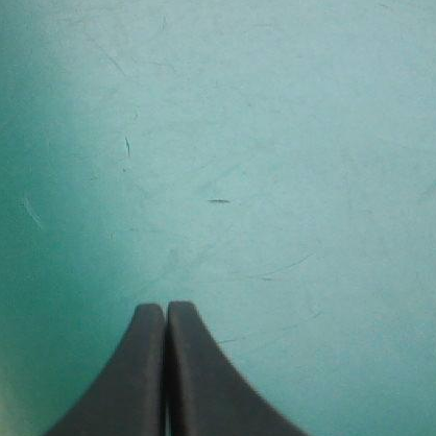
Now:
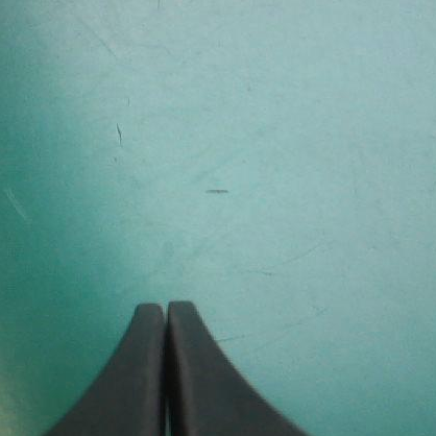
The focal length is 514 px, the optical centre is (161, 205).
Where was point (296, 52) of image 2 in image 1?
[294, 70]
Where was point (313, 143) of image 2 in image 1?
[310, 156]
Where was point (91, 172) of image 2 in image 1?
[101, 182]
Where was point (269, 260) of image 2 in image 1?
[268, 266]
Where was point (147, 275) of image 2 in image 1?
[154, 280]
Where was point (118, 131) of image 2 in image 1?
[126, 144]
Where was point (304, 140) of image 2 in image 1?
[301, 153]
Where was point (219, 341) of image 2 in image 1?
[221, 342]
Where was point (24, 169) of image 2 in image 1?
[38, 179]
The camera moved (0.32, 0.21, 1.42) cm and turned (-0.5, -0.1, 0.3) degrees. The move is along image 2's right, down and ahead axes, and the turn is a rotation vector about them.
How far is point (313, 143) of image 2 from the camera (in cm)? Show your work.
Same point in image 1: (310, 156)
Lens distortion: small
Corrected for the turn = (310, 156) rotated by (0.5, 0.1, -0.3) degrees = (311, 151)
Disparity in y = 151 - 143 = 8 px, too small to triangulate
Estimated depth ≈ 23.1 cm
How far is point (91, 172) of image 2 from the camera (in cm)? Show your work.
Same point in image 1: (101, 182)
Lens distortion: small
Corrected for the turn = (101, 182) rotated by (0.5, 0.1, -0.3) degrees = (102, 178)
Disparity in x = 102 - 91 = 11 px
Pixels from centre = 102 - 161 = -59 px
Depth = (focal length · move right - pixels from centre · move ahead) / disparity = (514 · 0.32 - (-59) · 1.42) / 11 = (164.48 - (-83.78)) / 11 = 248.26 / 11 = 22.6 cm
